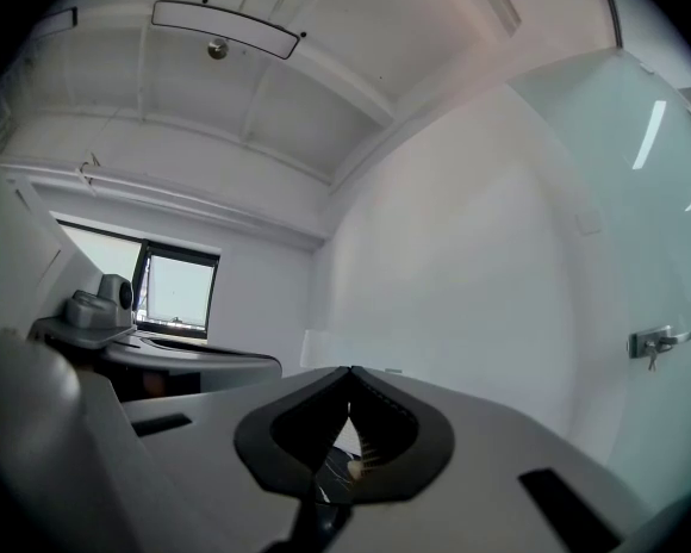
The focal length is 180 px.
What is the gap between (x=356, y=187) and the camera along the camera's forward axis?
1.677 meters

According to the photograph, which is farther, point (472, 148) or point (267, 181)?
point (267, 181)

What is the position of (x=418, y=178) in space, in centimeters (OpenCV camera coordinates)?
(47.9, -65.5, 105.4)

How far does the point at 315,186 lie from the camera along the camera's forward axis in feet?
7.877

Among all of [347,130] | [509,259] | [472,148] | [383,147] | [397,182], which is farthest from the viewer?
[347,130]

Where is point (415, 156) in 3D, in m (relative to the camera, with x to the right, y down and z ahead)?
(0.491, -0.864, 1.103)

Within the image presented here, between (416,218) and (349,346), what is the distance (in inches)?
40.71

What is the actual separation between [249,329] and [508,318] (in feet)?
6.635

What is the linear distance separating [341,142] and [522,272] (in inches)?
94.91

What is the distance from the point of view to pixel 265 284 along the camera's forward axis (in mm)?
1883

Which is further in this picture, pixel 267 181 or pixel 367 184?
pixel 267 181

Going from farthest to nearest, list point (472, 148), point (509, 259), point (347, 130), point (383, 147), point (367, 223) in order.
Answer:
point (347, 130) → point (383, 147) → point (367, 223) → point (472, 148) → point (509, 259)

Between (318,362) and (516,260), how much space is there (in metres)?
0.961

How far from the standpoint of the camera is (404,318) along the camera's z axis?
0.984 m

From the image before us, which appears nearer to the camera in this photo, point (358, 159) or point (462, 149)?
point (462, 149)

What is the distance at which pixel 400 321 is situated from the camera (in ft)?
3.285

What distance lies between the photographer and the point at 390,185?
1281 millimetres

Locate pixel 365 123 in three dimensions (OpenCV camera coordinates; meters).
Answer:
(0.216, -1.840, 1.778)

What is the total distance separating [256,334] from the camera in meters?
1.719

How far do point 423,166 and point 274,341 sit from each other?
2068 mm

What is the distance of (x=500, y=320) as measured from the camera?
57.6 centimetres

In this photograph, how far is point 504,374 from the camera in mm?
510

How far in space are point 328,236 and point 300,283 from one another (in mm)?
653
